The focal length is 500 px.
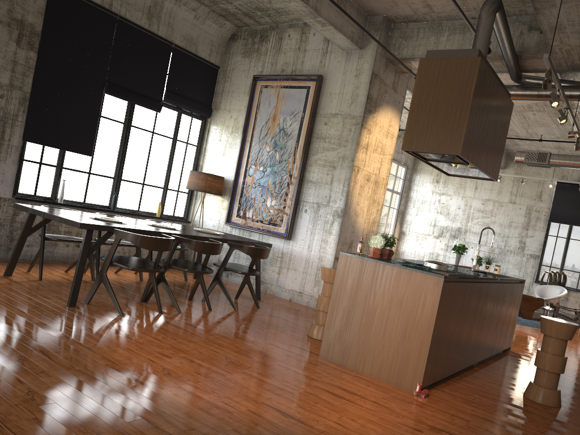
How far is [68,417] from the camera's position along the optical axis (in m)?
3.24

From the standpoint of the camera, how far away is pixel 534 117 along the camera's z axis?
13.0 m

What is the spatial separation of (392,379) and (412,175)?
15.6 m

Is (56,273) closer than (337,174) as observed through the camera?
Yes

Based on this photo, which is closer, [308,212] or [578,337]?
[308,212]

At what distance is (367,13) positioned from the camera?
8.79m

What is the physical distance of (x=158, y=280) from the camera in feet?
22.4

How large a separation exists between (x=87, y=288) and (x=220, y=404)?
12.8 ft

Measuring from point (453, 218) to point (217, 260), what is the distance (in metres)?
11.5

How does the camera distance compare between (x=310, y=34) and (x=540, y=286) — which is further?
(x=540, y=286)

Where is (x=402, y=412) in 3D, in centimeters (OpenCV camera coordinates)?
(103, 163, 456)

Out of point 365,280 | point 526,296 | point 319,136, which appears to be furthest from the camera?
point 526,296

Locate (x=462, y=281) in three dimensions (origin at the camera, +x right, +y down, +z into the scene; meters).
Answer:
(2.00, 0.55, 5.82)

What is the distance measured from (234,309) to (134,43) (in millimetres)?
5263

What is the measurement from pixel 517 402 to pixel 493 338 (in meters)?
1.96

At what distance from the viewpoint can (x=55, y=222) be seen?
8526 mm

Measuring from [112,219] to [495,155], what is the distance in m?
5.20

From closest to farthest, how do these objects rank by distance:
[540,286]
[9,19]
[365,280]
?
[365,280]
[9,19]
[540,286]

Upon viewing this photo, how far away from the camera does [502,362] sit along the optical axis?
758 centimetres

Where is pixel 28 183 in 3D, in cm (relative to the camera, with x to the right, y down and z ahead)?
(-425, -81, 815)

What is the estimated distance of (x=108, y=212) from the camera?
30.6 feet

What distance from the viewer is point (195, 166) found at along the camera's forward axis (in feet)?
35.8

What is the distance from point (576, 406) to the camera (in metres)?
5.93
